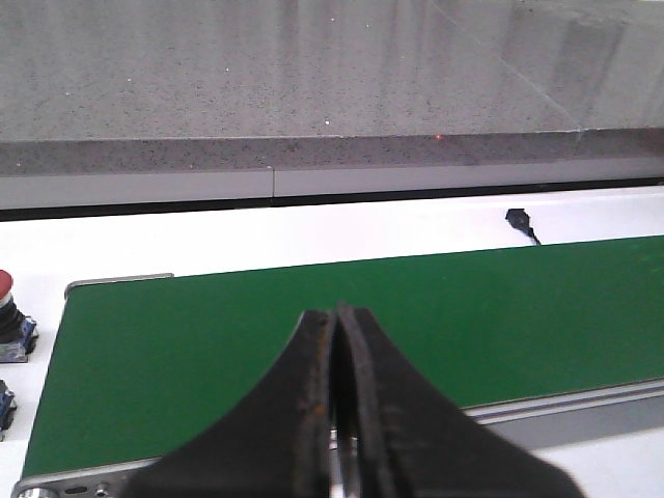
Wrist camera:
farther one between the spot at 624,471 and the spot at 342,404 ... spot at 624,471
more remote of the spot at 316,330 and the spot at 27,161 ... spot at 27,161
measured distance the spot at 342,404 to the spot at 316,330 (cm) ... 1.8
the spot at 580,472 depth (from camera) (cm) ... 37.4
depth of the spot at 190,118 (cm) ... 55.9
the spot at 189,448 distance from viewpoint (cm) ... 6.3
